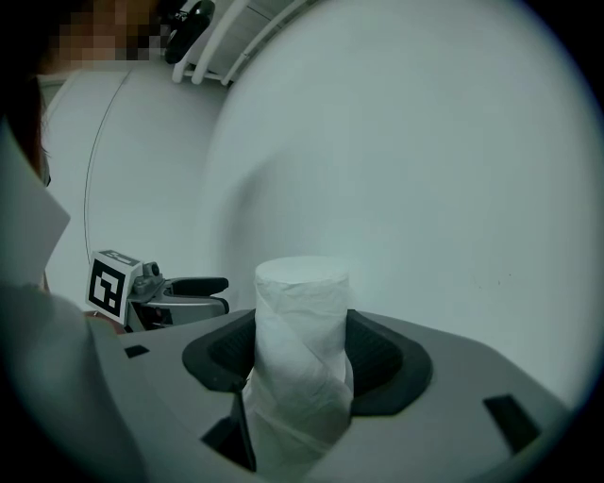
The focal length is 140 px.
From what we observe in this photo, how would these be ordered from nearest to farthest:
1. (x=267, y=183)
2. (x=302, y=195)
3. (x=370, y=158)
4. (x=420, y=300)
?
(x=420, y=300), (x=370, y=158), (x=302, y=195), (x=267, y=183)

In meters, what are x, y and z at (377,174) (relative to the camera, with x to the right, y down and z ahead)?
(0.068, -0.060, 0.114)

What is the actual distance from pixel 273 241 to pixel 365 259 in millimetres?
137

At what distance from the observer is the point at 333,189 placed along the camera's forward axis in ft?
0.477

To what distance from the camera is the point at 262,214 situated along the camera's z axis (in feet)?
0.774

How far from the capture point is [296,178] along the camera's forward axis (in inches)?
7.26

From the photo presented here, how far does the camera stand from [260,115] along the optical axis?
0.919 ft

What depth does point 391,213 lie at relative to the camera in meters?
0.107

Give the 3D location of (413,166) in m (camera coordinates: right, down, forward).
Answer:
(0.092, -0.061, 0.093)

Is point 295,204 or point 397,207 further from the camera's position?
point 295,204

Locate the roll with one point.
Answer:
(303,301)

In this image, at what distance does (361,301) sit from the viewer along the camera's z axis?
0.120 meters

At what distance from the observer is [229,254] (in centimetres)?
33.1

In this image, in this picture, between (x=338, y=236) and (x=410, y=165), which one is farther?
(x=338, y=236)

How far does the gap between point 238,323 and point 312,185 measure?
15.5 centimetres

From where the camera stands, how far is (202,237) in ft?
1.898

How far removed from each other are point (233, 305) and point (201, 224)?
1.637 ft

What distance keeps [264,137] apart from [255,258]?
249 millimetres
